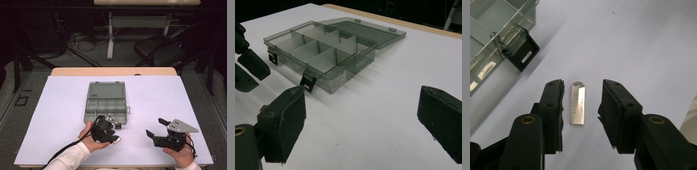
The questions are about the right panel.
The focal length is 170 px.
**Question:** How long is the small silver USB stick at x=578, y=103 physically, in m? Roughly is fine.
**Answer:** Roughly 0.04 m at its longest.

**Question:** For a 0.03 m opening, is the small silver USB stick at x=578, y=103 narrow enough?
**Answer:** yes

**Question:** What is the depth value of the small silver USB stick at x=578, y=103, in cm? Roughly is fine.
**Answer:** Estimated at 16 cm.

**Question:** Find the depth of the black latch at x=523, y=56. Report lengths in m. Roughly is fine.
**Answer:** Somewhere near 0.15 m.

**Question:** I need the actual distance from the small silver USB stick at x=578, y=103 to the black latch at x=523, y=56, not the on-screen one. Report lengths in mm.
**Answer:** Straight line: 63 mm.

